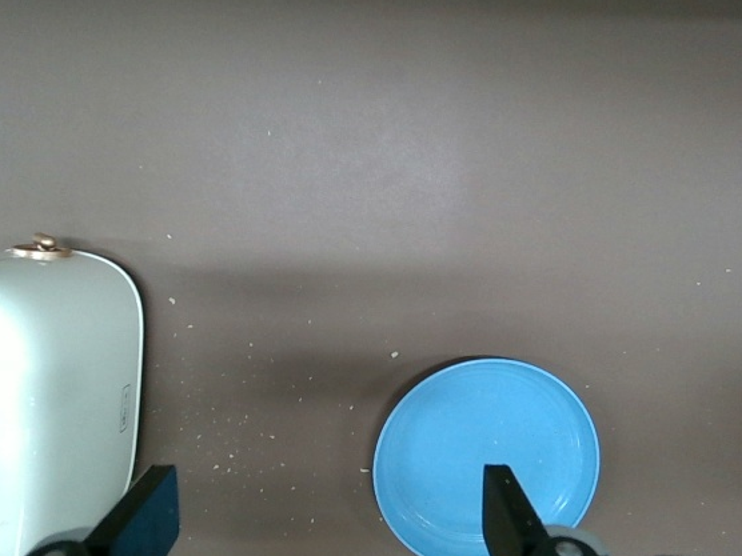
Operator: Before grasping the toaster, what lateral and vertical alignment move is needed?
Robot: Roughly 17.9 centimeters to the left and 2.6 centimeters up.
Operator: is the blue plate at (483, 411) left of the jaws
Answer yes or no.
Robot: No
Operator: Distance from the jaw tips to the blue plate along the approach axis?
Robot: 28.7 centimeters more.
Operator: What's the approach distance from the fingertips to the toaster?
Robot: 13.5 centimeters from the fingertips.
